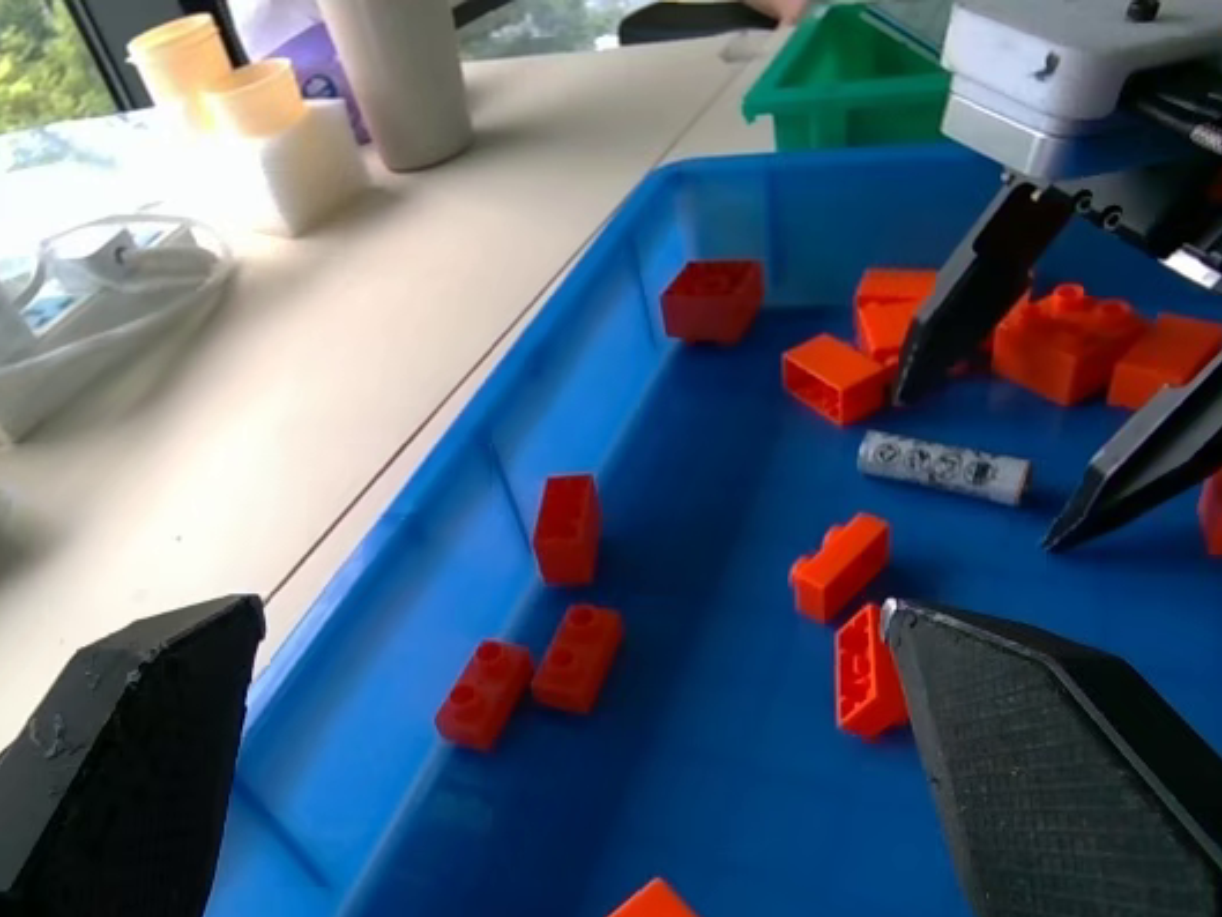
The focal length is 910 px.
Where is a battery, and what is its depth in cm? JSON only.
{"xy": [945, 467], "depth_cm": 25.0}
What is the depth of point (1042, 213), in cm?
24.0
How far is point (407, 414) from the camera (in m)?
0.372
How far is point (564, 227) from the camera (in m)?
0.470
